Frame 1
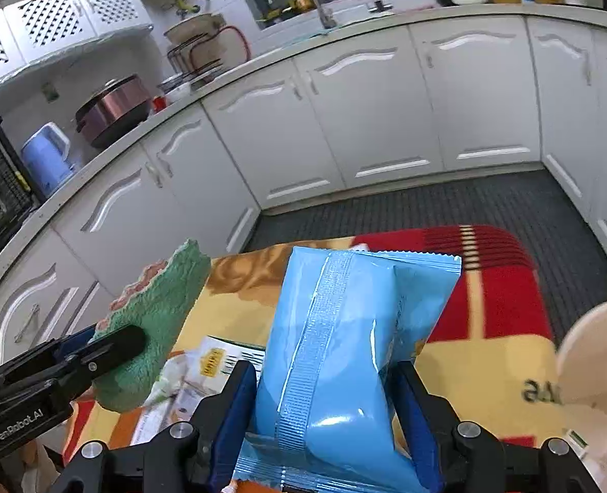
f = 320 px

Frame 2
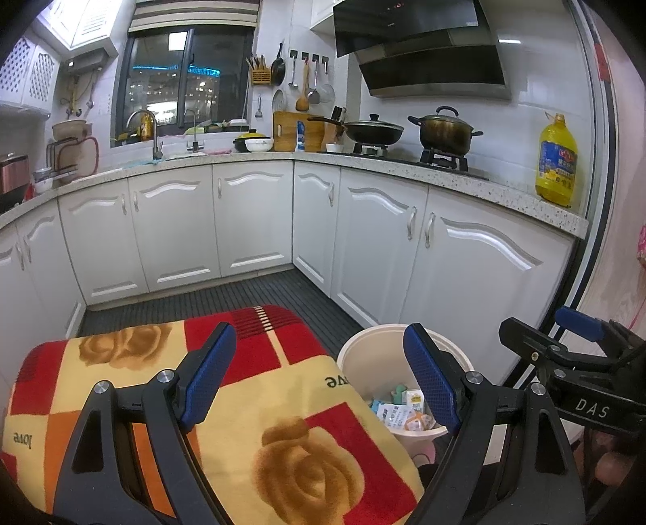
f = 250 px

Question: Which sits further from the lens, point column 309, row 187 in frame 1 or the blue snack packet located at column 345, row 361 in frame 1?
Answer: point column 309, row 187 in frame 1

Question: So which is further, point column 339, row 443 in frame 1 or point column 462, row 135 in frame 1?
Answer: point column 462, row 135 in frame 1

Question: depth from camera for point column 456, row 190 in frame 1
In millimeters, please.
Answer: approx. 1227 mm

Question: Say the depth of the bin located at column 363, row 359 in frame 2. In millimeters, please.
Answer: approx. 491 mm

